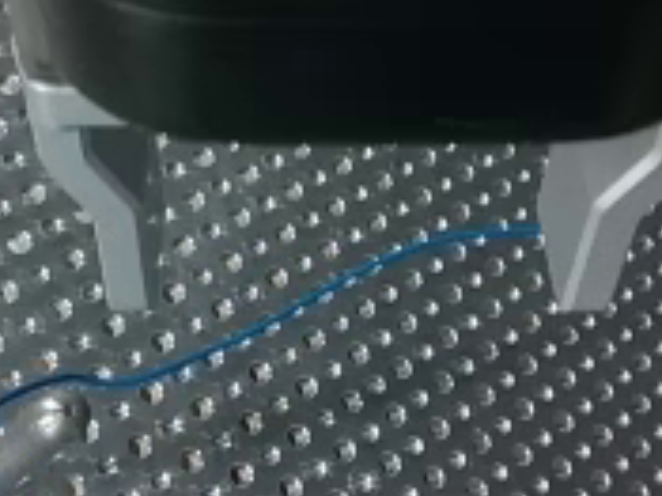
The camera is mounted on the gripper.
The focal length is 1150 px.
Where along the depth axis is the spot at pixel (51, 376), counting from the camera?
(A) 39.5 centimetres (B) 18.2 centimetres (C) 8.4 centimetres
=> A
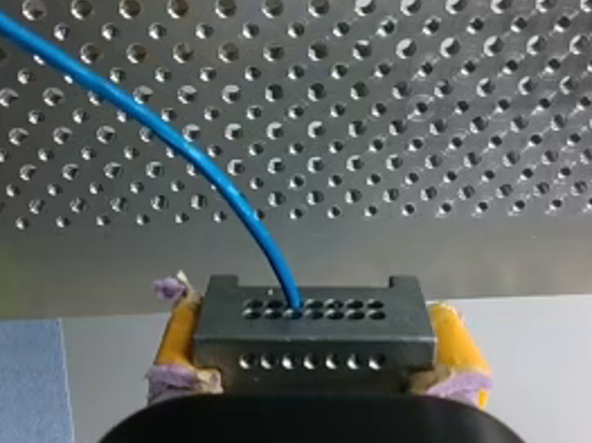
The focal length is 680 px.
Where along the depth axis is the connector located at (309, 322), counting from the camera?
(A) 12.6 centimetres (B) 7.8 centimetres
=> A
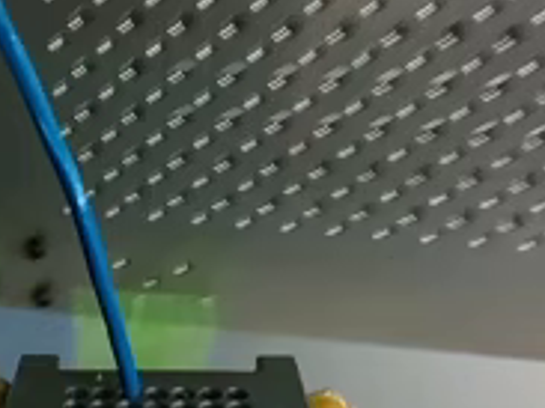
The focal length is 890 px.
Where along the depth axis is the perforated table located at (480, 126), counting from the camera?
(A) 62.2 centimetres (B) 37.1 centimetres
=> B
